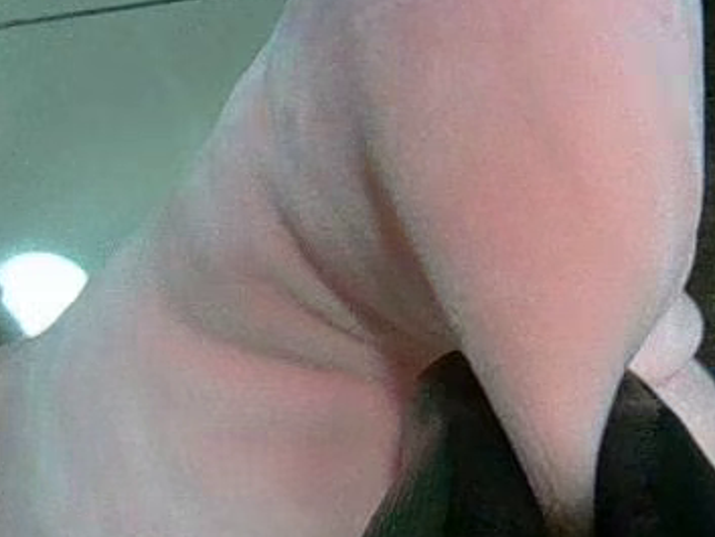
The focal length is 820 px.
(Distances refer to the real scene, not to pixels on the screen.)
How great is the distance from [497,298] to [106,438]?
0.101 m

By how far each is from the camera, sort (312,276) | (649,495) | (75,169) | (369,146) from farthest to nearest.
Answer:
(75,169)
(312,276)
(369,146)
(649,495)

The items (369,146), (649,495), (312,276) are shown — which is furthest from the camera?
(312,276)

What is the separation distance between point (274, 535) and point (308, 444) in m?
0.015

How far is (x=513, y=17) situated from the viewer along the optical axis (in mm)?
78

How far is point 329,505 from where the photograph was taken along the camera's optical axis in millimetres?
110

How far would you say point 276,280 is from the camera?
0.112 m

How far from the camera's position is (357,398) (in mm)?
107

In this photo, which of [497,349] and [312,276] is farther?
[312,276]

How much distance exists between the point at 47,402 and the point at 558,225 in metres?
0.139

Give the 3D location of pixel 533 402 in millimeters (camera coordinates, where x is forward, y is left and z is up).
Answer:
(68, -15, -11)

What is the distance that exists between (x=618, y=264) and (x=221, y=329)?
0.070m

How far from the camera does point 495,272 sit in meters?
0.071

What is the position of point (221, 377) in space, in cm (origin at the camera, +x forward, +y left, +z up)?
(12.5, 2.0, -1.7)

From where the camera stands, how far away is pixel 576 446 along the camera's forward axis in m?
0.066

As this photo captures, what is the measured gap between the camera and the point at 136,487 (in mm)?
141

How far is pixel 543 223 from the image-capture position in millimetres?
71

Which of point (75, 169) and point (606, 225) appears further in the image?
point (75, 169)

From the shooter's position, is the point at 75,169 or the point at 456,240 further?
the point at 75,169

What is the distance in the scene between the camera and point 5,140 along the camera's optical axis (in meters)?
0.461

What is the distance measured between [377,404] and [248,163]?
0.036 metres

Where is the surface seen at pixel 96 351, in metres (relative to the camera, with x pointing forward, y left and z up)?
(0.159, 0.048, -0.016)
